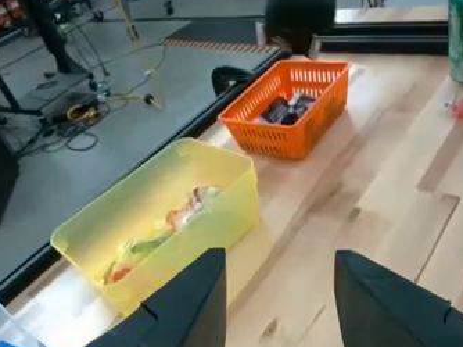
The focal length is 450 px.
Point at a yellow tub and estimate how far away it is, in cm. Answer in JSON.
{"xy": [191, 164], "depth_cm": 51.6}
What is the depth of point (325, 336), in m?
0.344
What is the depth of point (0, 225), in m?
2.361
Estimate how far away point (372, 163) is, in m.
0.489
